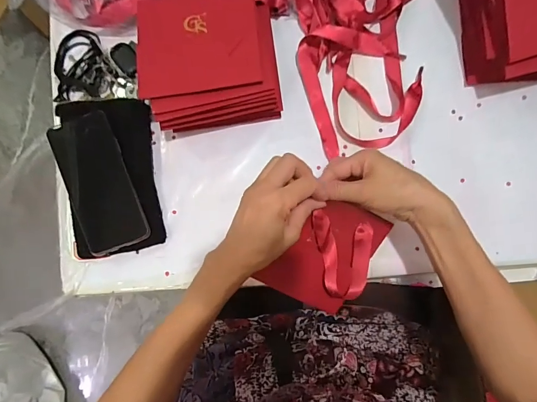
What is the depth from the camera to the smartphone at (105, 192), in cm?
43.4
